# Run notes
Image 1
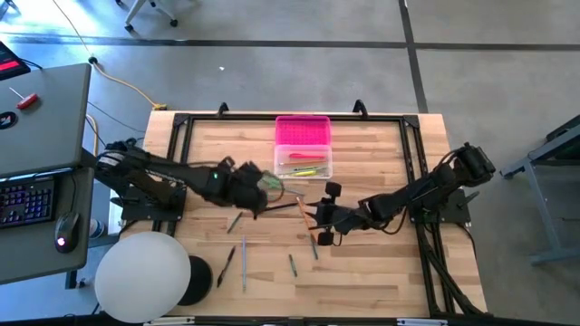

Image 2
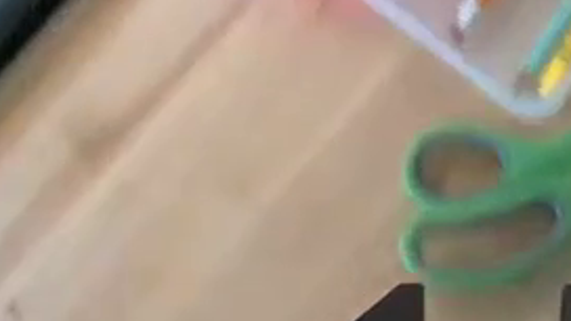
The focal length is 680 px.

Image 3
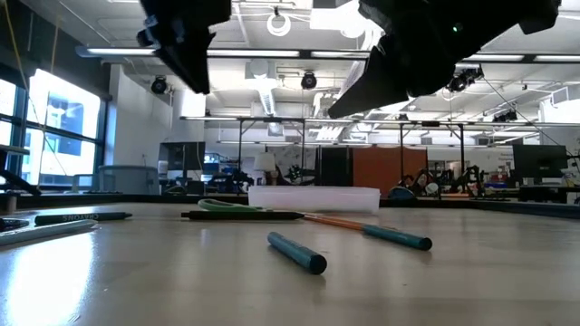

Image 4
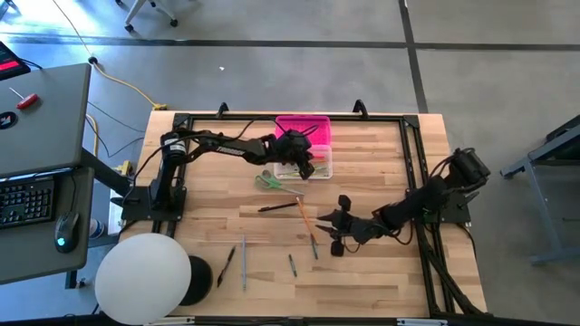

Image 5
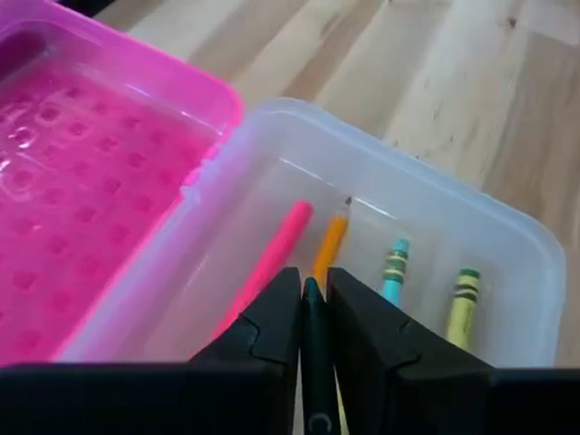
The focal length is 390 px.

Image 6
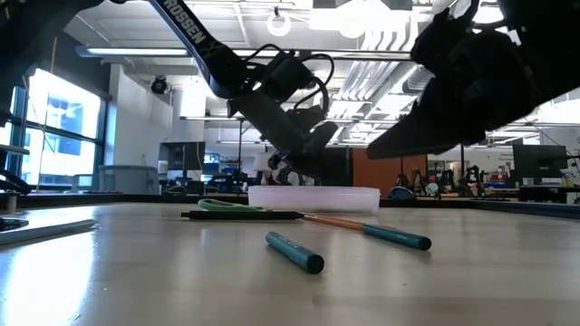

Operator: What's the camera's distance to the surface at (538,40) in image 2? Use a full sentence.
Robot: The surface at (538,40) in image 2 is at a depth of 0.28 m.
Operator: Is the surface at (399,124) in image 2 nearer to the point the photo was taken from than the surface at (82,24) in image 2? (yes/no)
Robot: yes
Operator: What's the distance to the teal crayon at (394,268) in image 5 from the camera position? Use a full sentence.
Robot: Along the camera's viewing axis, the teal crayon at (394,268) in image 5 is 0.16 m out.
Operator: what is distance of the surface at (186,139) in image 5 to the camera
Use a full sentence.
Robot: The surface at (186,139) in image 5 lies at roughly 0.19 m from the camera.
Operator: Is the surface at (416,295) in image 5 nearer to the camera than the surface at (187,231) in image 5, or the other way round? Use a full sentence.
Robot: The nearer to the camera, of the surface at (187,231) in image 5 and the surface at (416,295) in image 5, is the surface at (187,231) in image 5.
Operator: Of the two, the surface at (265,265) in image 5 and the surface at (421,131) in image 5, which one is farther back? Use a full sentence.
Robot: Of the surface at (265,265) in image 5 and the surface at (421,131) in image 5, the more remote from the camera is the surface at (421,131) in image 5.
